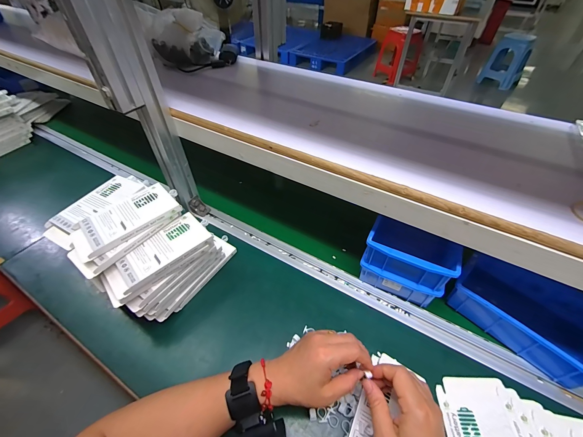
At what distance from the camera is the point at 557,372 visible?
38.3cm

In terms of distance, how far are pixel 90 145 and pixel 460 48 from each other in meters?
2.419

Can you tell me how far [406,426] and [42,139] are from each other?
1116 mm

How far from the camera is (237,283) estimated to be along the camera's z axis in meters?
0.490

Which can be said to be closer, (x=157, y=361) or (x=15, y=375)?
(x=157, y=361)

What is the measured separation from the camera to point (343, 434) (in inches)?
13.67

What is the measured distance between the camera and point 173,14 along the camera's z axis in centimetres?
60.9

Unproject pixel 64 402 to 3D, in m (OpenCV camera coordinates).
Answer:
(-0.819, 0.666, 0.977)

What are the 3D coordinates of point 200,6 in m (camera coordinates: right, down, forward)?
(-0.506, -1.175, 1.500)

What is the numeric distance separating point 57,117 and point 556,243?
1.331m

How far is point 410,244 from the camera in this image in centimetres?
49.6

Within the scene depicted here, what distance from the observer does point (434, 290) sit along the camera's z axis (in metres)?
0.418

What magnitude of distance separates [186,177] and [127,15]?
0.899 feet

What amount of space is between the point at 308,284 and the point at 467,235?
0.258 metres

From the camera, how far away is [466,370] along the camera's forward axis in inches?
15.38

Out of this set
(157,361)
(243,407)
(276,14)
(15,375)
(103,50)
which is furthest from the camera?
(15,375)

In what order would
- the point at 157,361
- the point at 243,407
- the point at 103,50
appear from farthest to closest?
the point at 157,361, the point at 103,50, the point at 243,407

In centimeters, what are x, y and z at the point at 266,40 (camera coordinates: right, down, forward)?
(-5.8, -41.4, 63.1)

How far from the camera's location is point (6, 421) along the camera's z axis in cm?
96.1

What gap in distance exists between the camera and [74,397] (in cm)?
99.3

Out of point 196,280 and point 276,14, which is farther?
point 276,14

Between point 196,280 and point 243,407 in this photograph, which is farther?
point 196,280

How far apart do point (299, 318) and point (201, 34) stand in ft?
2.164
